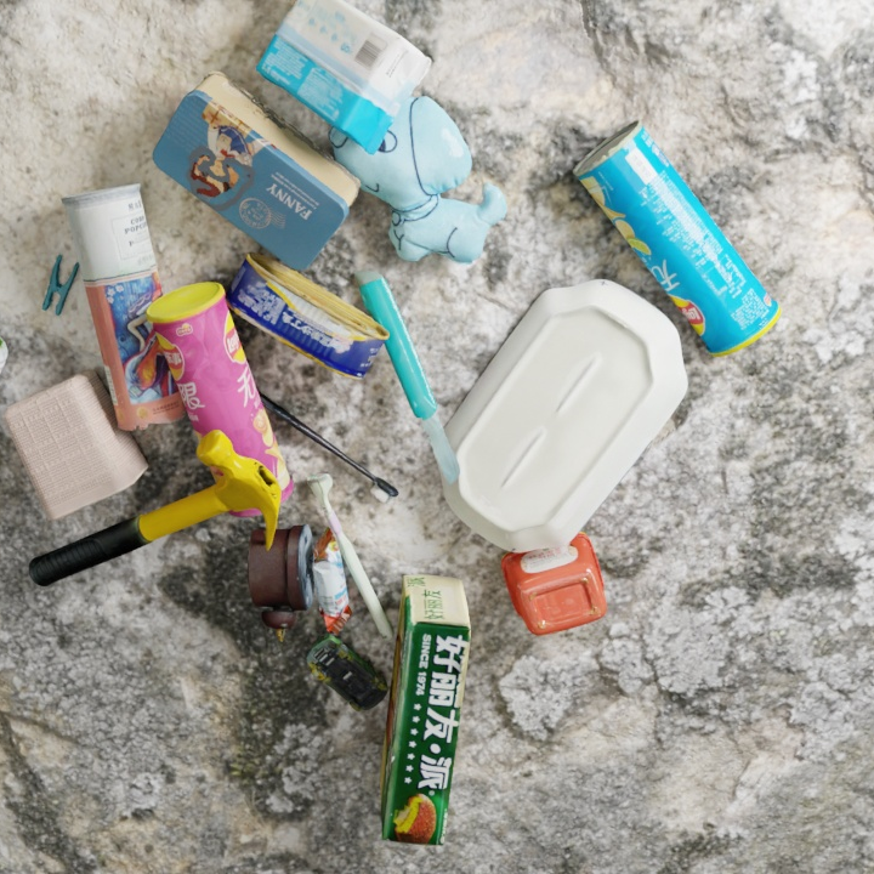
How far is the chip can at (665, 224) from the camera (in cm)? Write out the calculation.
Edges: (602, 142), (754, 341)
Physical size parallel to the image plane ~ 21.9 cm
Apparent size = sqrt((754 - 602)**2 + (341 - 142)**2) = 250 px
Focal length ~ 1110 px
Depth = focal length * physical size / apparent size = 1110 * 21.9 / 250 = 97.2 cm
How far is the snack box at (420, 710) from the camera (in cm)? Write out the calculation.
Edges: (440, 577), (409, 844)
Physical size parallel to the image plane ~ 26.3 cm
Apparent size = sqrt((440 - 409)**2 + (844 - 577)**2) = 269 px
Depth = focal length * physical size / apparent size = 1110 * 26.3 / 269 = 108.5 cm
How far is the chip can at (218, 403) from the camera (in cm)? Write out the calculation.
Edges: (202, 282), (281, 500)
Physical size parallel to the image plane ~ 21.1 cm
Apparent size = sqrt((281 - 202)**2 + (500 - 282)**2) = 232 px
Depth = focal length * physical size / apparent size = 1110 * 21.1 / 232 = 101.0 cm
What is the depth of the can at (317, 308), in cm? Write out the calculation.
Edges: (235, 274), (374, 357)
Physical size parallel to the image plane ~ 14.6 cm
Apparent size = sqrt((374 - 235)**2 + (357 - 274)**2) = 162 px
Depth = focal length * physical size / apparent size = 1110 * 14.6 / 162 = 100.0 cm
